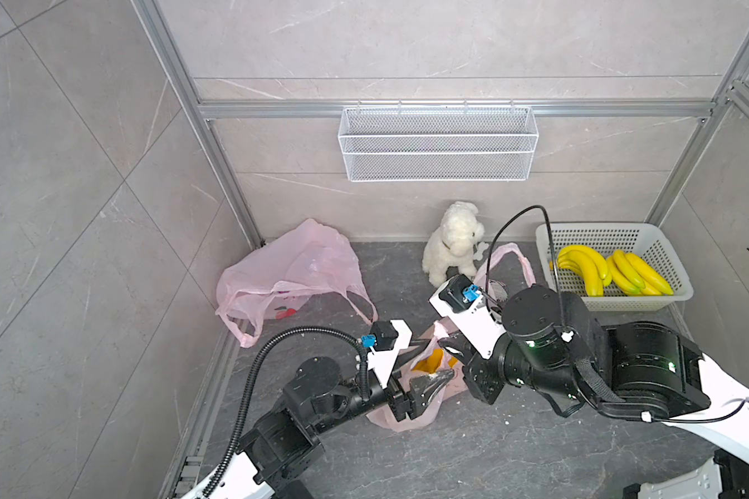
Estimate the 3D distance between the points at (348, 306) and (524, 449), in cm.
51.6
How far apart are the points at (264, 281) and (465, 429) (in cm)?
57.2
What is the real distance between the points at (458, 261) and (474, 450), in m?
0.46
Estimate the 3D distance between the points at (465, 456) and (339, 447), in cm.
26.6
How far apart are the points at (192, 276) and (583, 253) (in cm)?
98.0
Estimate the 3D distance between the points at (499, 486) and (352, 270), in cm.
61.8
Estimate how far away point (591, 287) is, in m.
1.02
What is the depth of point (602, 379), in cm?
36.5
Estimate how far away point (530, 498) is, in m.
0.79
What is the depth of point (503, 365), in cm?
44.0
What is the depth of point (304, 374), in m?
0.50
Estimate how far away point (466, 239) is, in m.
0.99
